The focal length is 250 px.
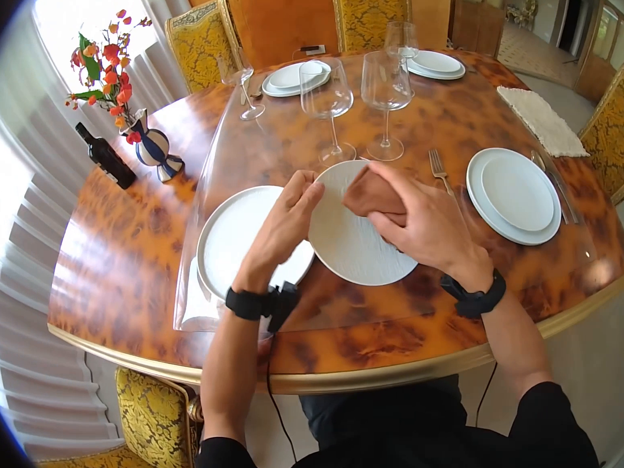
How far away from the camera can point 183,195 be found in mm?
566

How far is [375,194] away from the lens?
0.278m

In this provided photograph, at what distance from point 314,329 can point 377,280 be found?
0.129 meters

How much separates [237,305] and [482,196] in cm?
42.6

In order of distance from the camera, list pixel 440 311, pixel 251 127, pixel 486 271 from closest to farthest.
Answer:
1. pixel 486 271
2. pixel 440 311
3. pixel 251 127

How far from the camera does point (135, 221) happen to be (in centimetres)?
57.3

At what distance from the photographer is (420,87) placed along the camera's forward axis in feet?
1.878

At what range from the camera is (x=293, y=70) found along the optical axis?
2.076ft

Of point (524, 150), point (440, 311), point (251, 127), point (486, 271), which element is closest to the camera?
point (486, 271)

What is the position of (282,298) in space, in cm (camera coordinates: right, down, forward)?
(-3.8, 8.2, 30.8)

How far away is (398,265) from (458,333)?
14.9 cm

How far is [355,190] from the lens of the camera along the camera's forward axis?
292 millimetres

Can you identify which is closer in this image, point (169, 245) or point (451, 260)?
point (451, 260)

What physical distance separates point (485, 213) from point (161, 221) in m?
0.708

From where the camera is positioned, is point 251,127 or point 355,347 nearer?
point 355,347

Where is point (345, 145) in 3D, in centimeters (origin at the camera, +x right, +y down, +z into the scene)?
(7.1, -19.3, 51.2)

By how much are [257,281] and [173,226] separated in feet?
1.196

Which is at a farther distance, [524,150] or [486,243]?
[524,150]

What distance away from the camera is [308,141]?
551 millimetres

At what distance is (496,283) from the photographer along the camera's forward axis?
8.80 inches

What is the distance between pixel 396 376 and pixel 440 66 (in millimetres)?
854

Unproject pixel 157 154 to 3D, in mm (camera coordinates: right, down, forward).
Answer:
(-415, -208, 542)

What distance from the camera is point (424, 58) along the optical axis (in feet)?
1.961
